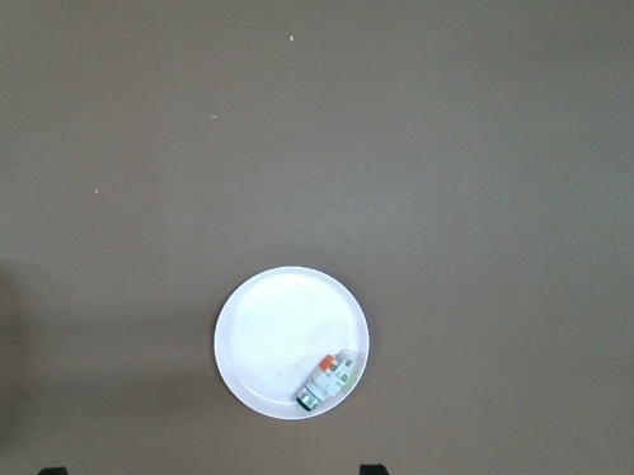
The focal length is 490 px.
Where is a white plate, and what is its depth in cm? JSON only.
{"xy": [290, 316], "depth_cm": 59.9}
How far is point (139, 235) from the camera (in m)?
0.60
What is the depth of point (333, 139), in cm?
58.5
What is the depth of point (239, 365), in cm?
60.2
